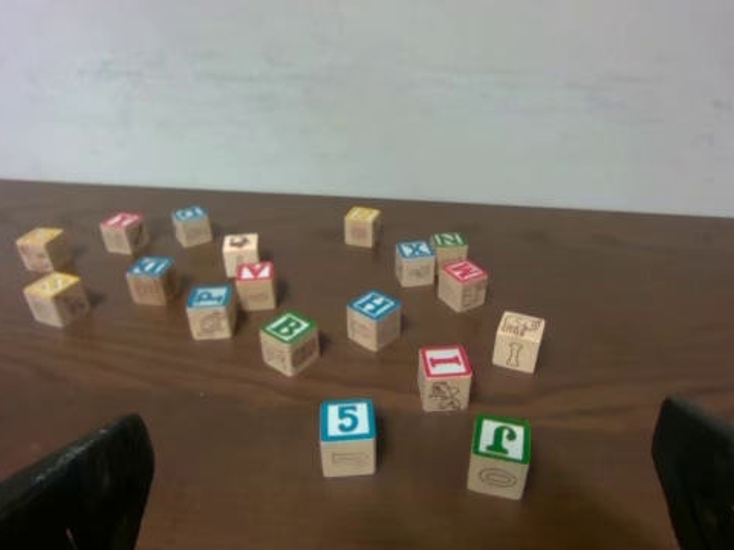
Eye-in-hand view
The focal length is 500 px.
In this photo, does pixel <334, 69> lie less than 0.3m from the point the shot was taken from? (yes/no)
no
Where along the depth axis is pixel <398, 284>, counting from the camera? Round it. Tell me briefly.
Estimated at 0.45m.
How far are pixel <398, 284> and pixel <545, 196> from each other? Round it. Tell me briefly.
About 0.25m, straight-line.
